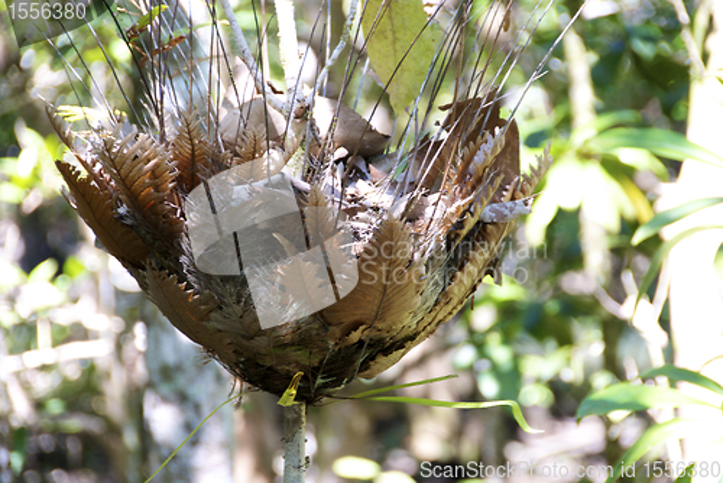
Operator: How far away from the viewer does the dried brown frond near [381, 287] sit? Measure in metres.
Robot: Roughly 0.855 m from the viewpoint.
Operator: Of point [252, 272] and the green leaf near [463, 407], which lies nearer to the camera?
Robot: It's point [252, 272].
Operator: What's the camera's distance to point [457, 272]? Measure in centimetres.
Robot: Around 98.5 cm.
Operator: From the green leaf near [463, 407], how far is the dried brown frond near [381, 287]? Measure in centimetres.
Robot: Estimated: 31.2 cm.
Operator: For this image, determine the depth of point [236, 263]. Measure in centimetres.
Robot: Point [236, 263] sits about 88.5 cm away.
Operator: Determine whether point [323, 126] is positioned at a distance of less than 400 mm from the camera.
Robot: no
